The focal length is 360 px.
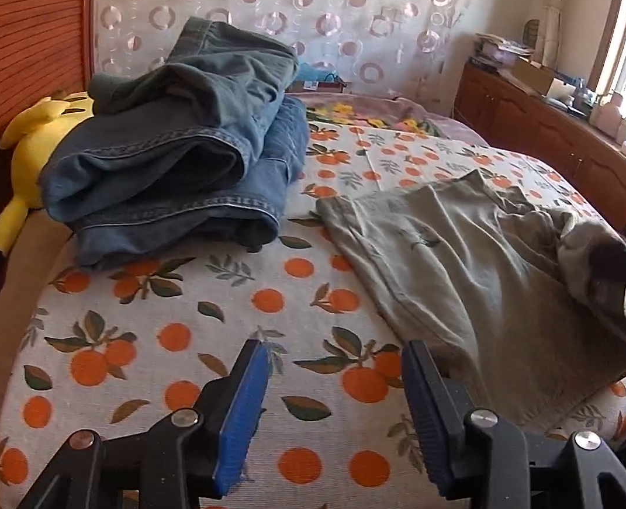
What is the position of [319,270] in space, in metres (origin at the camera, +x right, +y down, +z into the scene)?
(0.005, 0.012, 0.267)

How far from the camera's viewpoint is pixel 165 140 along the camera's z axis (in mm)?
201

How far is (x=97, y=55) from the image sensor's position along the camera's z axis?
1609 millimetres

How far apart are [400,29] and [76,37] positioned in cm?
177.8

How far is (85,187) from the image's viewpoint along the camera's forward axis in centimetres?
19.6

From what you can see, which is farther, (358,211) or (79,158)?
(358,211)

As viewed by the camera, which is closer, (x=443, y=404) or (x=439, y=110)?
(x=443, y=404)

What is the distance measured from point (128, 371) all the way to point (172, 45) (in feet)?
6.889

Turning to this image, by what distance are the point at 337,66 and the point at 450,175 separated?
1.861m

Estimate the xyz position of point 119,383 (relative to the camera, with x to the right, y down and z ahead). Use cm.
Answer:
(-11.1, 7.2, 17.5)

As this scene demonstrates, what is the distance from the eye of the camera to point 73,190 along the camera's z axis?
0.623 ft

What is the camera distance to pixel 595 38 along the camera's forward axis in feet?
4.395

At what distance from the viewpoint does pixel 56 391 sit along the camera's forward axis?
0.527 feet

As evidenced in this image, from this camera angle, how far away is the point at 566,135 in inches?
53.28

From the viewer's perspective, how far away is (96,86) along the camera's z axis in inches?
8.73

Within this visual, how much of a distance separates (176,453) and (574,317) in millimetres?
306

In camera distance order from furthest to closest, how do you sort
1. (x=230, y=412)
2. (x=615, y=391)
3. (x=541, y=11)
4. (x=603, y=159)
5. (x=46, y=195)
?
(x=541, y=11), (x=603, y=159), (x=615, y=391), (x=46, y=195), (x=230, y=412)
